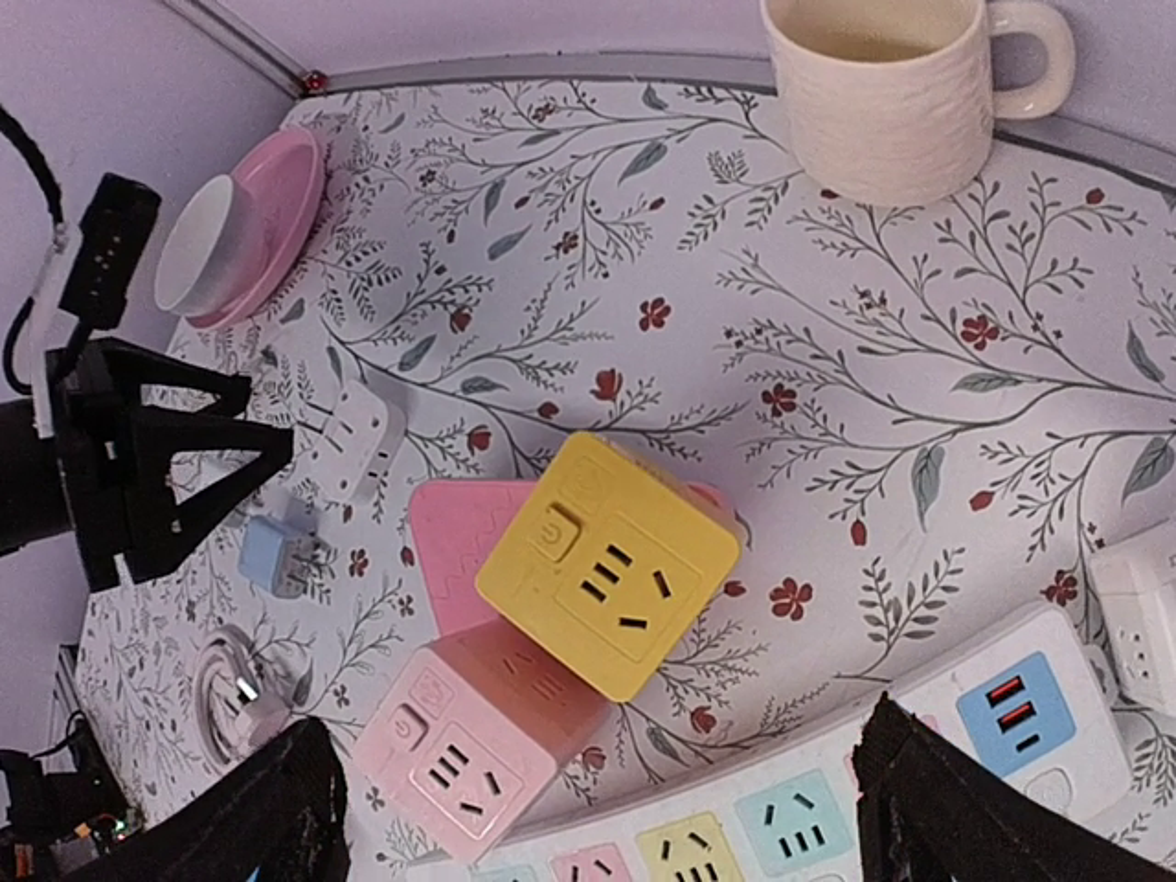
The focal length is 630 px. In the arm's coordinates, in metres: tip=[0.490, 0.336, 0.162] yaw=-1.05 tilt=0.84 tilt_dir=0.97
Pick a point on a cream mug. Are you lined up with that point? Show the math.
Cream mug: at (884, 81)
Where the gripper would land if it went straight down: (772, 672)
Error right in the picture ≈ 0.080 m
Error up in the picture ≈ 0.192 m
Picture right, in the arm's axes = (cos(yaw), sin(yaw)) = (cos(-1.05), sin(-1.05)) = (0.498, -0.867)
Picture up, in the arm's axes = (-sin(yaw), cos(yaw)) = (0.867, 0.498)
Move = error right * picture right + error up * picture up = 0.080 * (0.498, -0.867) + 0.192 * (0.867, 0.498) = (0.206, 0.026) m
New position = tip + move = (0.490, 0.336) + (0.206, 0.026) = (0.696, 0.362) m
Length of the move = sqrt(0.206^2 + 0.026^2) = 0.208 m
Lined up (within 0.02 m)? 0.208 >= 0.02, so no
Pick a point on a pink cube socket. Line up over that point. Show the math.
Pink cube socket: at (484, 717)
Where the gripper would land if it went straight down: (772, 672)
Error right in the picture ≈ -0.070 m
Error up in the picture ≈ -0.006 m
Picture right, in the arm's axes = (cos(yaw), sin(yaw)) = (cos(-1.05), sin(-1.05)) = (0.498, -0.867)
Picture up, in the arm's axes = (-sin(yaw), cos(yaw)) = (0.867, 0.498)
Move = error right * picture right + error up * picture up = -0.070 * (0.498, -0.867) + (-0.006) * (0.867, 0.498) = (-0.040, 0.058) m
New position = tip + move = (0.490, 0.336) + (-0.040, 0.058) = (0.450, 0.394) m
Length of the move = sqrt((-0.040)^2 + 0.058^2) = 0.070 m
Lined up to begin with (within 0.02 m)? 0.070 >= 0.02, so no
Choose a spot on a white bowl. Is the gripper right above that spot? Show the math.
White bowl: at (214, 252)
Where the gripper would land if it went straight down: (772, 672)
Error right in the picture ≈ -0.347 m
Error up in the picture ≈ 0.273 m
Picture right, in the arm's axes = (cos(yaw), sin(yaw)) = (cos(-1.05), sin(-1.05)) = (0.498, -0.867)
Picture up, in the arm's axes = (-sin(yaw), cos(yaw)) = (0.867, 0.498)
Move = error right * picture right + error up * picture up = -0.347 * (0.498, -0.867) + 0.273 * (0.867, 0.498) = (0.064, 0.437) m
New position = tip + move = (0.490, 0.336) + (0.064, 0.437) = (0.554, 0.773) m
Length of the move = sqrt(0.064^2 + 0.437^2) = 0.442 m
Lined up (within 0.02 m)? 0.442 >= 0.02, so no
